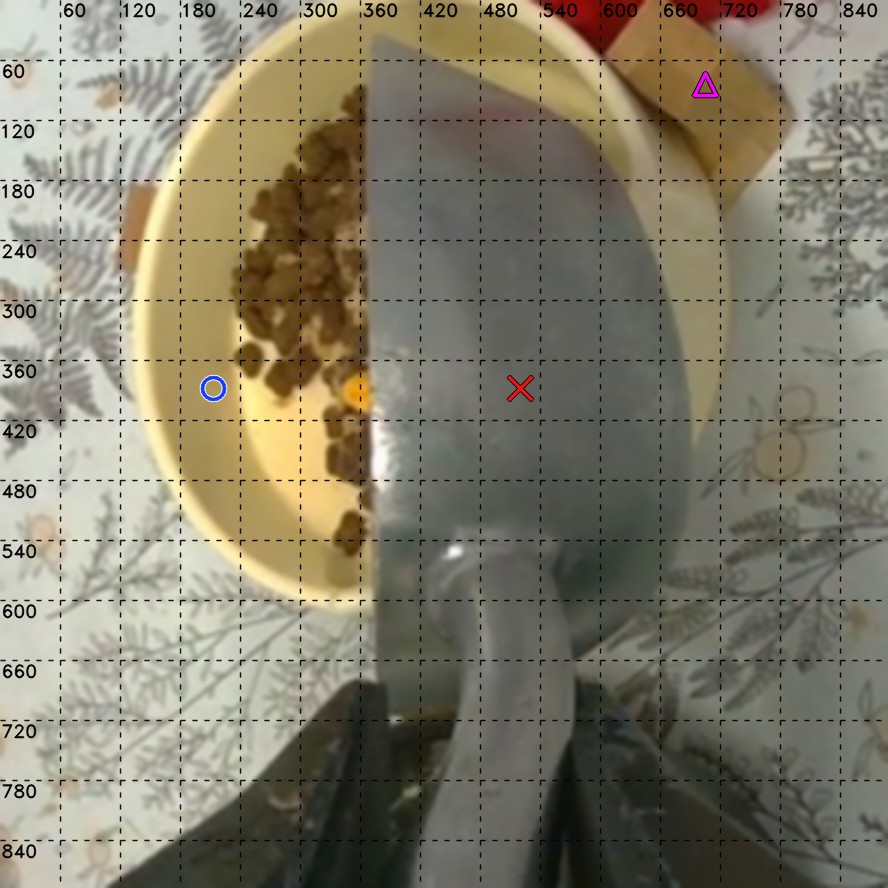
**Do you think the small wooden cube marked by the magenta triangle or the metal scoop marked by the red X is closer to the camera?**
the metal scoop

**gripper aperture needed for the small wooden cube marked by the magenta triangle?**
1.8cm

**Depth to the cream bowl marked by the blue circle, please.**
30.8cm

